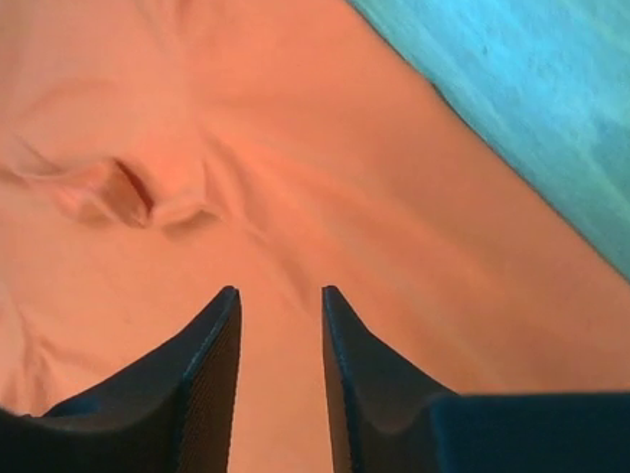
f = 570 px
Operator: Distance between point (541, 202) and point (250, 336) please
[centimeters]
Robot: Measured point to point, point (541, 202) and point (250, 336) are 14.2 centimeters apart.
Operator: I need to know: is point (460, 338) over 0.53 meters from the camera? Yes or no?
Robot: no
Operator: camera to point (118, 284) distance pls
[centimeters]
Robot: The distance from the camera to point (118, 284) is 31.2 centimeters.
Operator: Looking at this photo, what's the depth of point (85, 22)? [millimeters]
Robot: Point (85, 22) lies at roughly 304 millimeters from the camera.
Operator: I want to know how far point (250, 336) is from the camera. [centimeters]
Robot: From the lens, point (250, 336) is about 26.8 centimeters away.
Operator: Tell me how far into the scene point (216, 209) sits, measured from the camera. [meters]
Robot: In camera coordinates, point (216, 209) has a depth of 0.267 meters.
